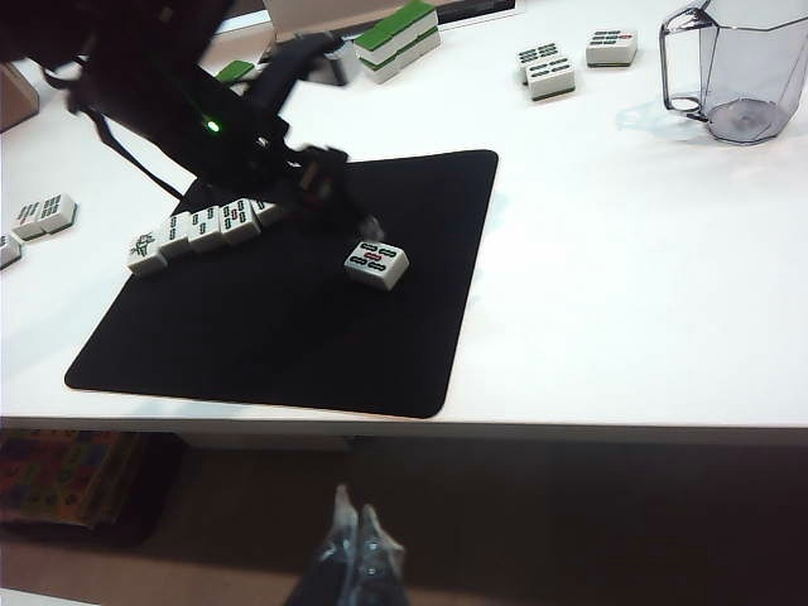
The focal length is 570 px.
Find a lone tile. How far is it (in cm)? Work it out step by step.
Pixel: (376, 264)
Opposite edges: (349, 253), (402, 274)
Size in pixels = √((402 - 349)² + (274 - 253)²) = 57 px
Physical size ≈ 5.0 cm
Depth = focal length × physical size / size in pixels = 570 × 5.0 / 57 = 50.0 cm
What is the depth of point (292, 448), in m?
1.319
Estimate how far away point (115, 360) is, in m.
0.523
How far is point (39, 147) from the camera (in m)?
0.882
